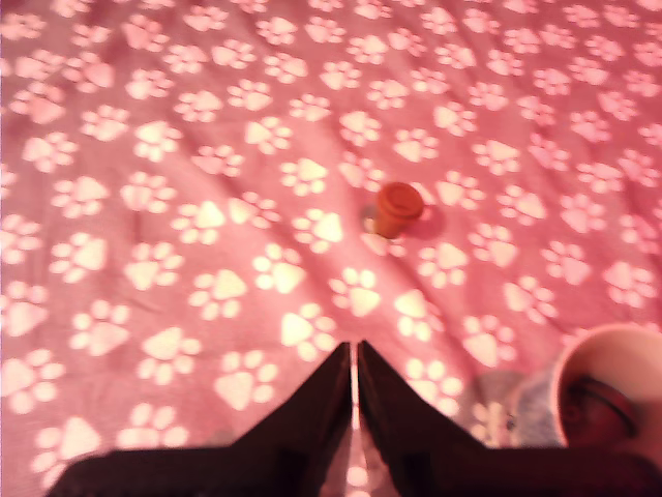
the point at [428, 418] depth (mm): 85
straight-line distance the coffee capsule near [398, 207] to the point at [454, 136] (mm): 111
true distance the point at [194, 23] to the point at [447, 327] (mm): 318
